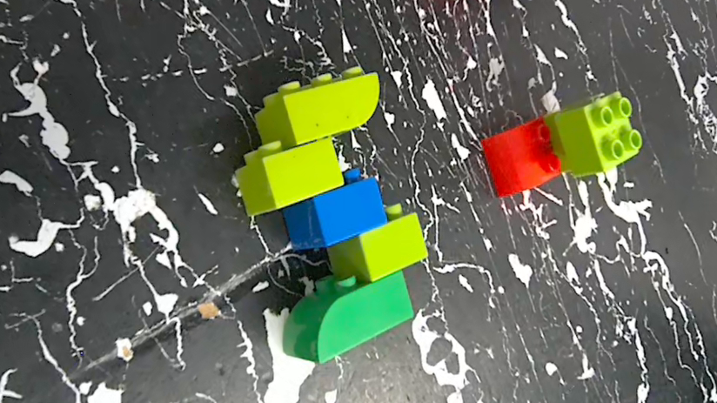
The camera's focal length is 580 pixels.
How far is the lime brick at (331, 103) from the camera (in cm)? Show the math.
Real size ≈ 5.2 cm
Edge pixels: (257, 124), (379, 90)
Size in the image = sqrt((379 - 257)^2 + (124 - 90)^2) = 127 px
Distance from the camera = focal length * real size / size in the image = 580 * 5.2 / 127 = 23.7 cm
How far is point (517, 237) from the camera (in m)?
0.320
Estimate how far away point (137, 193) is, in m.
0.223
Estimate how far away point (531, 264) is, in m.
0.323
